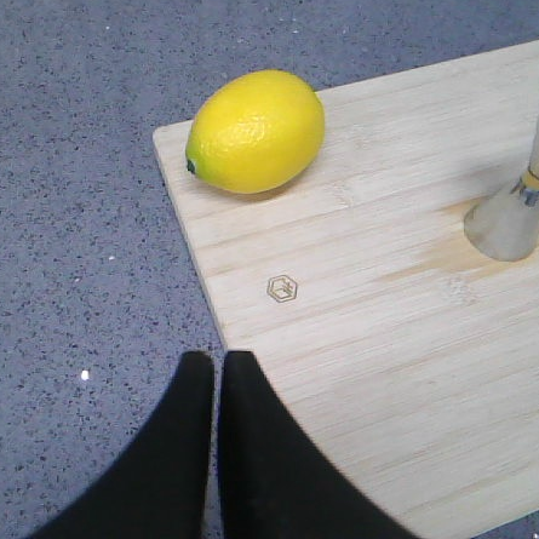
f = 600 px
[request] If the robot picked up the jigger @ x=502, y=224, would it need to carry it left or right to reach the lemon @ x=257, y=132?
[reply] Left
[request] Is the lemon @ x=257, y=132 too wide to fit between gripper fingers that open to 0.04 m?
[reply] Yes
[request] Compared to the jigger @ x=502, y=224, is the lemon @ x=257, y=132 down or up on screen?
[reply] Up
